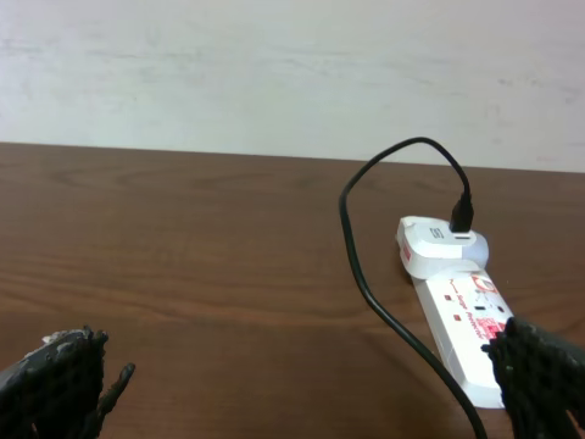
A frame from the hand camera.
Please estimate how far point (x=308, y=332) lies from point (x=156, y=287).
1. 25.6 centimetres 2. 14.3 centimetres 3. 8.0 centimetres 4. 4.4 centimetres
Answer:
2. 14.3 centimetres
Please estimate how far point (x=374, y=206) lies from point (x=350, y=179).
1. 33.8 centimetres 2. 12.6 centimetres 3. 7.7 centimetres 4. 20.7 centimetres
Answer:
3. 7.7 centimetres
Please estimate how far point (x=347, y=364) lies from point (x=87, y=324).
1. 8.8 centimetres 2. 31.6 centimetres 3. 13.5 centimetres 4. 20.6 centimetres
Answer:
4. 20.6 centimetres
